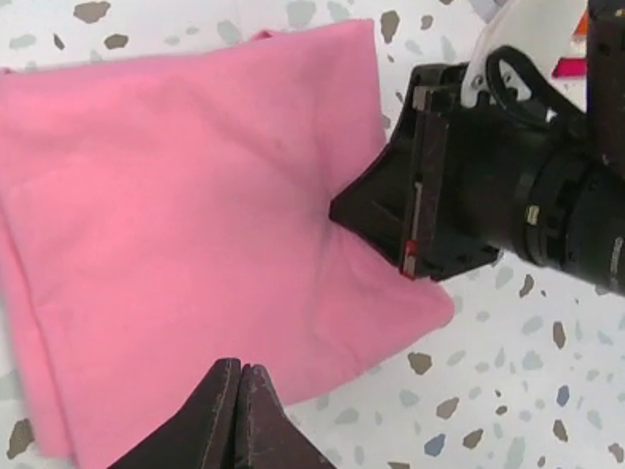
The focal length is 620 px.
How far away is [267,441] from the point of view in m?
0.091

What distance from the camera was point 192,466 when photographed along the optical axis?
0.081 metres

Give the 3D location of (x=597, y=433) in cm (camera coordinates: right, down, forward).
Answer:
(21.8, 15.3, 48.0)

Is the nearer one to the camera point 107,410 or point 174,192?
point 107,410

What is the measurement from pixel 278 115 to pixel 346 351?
0.146 metres

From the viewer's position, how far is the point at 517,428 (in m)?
0.446

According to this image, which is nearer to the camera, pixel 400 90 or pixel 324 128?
pixel 324 128

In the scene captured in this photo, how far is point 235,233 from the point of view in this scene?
351 millimetres

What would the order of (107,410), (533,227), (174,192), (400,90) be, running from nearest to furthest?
(533,227), (107,410), (174,192), (400,90)

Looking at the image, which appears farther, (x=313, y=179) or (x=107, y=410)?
(x=313, y=179)

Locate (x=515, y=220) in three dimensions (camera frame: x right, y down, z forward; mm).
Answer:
(82, -5, 259)

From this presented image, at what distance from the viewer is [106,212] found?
12.56 inches

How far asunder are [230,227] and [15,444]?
0.160 metres

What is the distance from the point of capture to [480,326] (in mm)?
442

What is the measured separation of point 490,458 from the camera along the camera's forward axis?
43.3 cm

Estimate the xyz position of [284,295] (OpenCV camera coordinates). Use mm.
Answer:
(-17, 36, 362)

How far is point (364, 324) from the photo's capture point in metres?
0.383

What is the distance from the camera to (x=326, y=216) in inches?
14.93

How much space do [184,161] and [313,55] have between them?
3.97 inches

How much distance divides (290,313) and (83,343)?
118 mm

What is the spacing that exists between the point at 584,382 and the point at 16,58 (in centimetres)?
44.7

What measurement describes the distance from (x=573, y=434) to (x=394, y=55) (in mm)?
308

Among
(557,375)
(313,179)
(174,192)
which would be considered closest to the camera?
(174,192)
